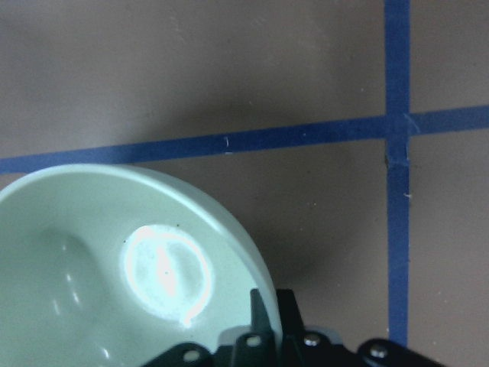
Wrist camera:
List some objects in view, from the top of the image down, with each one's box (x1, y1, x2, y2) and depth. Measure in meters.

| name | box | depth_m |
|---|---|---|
| blue tape | [384, 0, 410, 346] | 0.148 |
| blue tape | [410, 106, 489, 135] | 0.157 |
| blue tape | [0, 116, 386, 174] | 0.166 |

